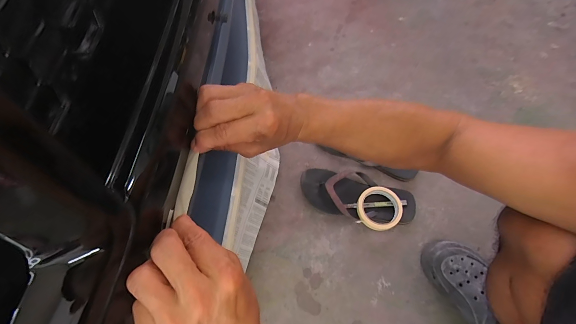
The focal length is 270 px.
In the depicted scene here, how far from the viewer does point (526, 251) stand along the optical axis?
28.3cm

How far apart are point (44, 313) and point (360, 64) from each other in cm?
86.0

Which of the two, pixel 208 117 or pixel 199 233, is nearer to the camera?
pixel 199 233

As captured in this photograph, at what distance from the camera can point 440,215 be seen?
641 millimetres

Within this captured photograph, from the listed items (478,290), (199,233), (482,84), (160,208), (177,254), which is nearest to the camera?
(177,254)

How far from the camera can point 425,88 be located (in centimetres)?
80.6

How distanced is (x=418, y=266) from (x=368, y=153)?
402mm

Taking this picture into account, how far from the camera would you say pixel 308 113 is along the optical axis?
1.098 ft

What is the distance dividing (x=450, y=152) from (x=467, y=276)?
369 mm

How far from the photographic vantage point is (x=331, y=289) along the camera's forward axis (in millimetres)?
594

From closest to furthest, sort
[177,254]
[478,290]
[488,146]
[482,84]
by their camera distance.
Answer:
[177,254]
[488,146]
[478,290]
[482,84]

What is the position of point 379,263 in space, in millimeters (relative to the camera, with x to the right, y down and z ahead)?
(203, 225, 602)

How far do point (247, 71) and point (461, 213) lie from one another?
0.581 m

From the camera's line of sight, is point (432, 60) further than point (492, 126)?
Yes

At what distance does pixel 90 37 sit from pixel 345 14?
0.843 meters

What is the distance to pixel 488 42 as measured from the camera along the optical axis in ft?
2.806

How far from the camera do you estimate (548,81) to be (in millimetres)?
799

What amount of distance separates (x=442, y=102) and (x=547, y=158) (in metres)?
0.598

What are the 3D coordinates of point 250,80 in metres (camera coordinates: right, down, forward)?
(-0.079, -0.169, 0.562)

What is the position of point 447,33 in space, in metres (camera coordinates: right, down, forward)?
(0.502, -0.405, 0.853)

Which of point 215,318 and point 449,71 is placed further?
point 449,71

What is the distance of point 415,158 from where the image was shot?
1.158ft

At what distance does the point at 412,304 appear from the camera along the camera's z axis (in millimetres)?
579
